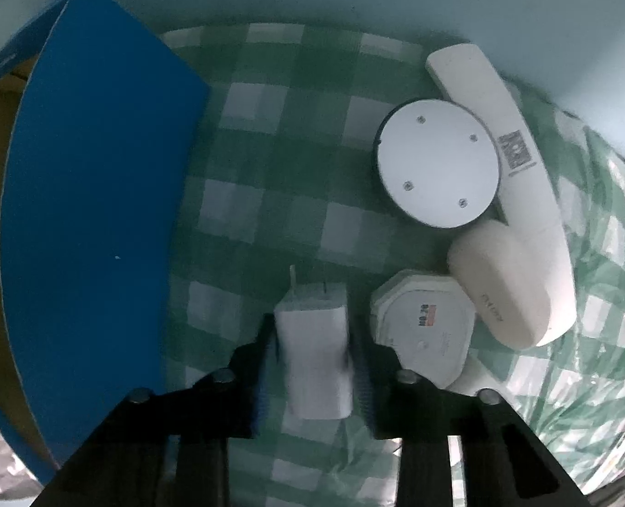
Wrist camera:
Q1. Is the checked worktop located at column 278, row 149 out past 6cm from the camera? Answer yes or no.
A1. yes

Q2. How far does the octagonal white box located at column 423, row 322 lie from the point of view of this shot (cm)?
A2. It's 12.2cm away.

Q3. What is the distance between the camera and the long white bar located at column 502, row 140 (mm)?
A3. 114mm.

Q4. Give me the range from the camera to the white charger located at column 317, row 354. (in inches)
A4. The camera is 4.0in from the white charger located at column 317, row 354.

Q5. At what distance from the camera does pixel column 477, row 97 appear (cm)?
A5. About 11.4cm from the camera.

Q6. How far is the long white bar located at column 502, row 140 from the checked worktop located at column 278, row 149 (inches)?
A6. About 4.7in, straight-line.

